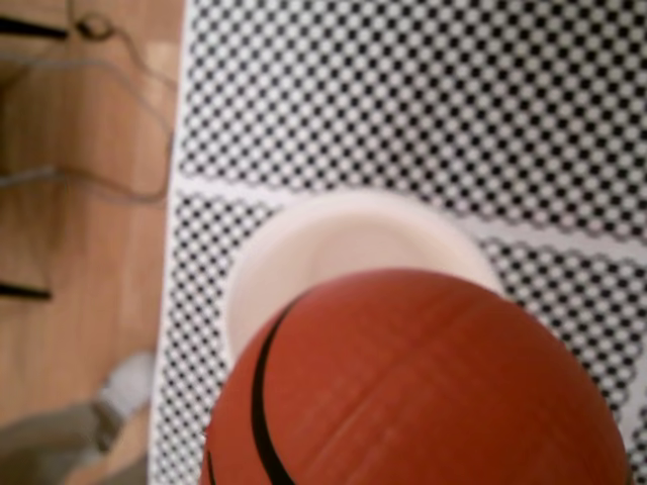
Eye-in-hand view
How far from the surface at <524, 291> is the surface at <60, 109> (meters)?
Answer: Close to 0.96 m.
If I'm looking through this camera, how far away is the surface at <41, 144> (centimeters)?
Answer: The surface at <41, 144> sits about 79 cm away.
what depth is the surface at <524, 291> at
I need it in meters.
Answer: Approximately 0.19 m.
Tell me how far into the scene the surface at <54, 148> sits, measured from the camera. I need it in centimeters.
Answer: 79 cm from the camera.
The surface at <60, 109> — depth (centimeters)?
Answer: 77 cm.
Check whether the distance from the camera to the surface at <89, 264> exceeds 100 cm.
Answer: No
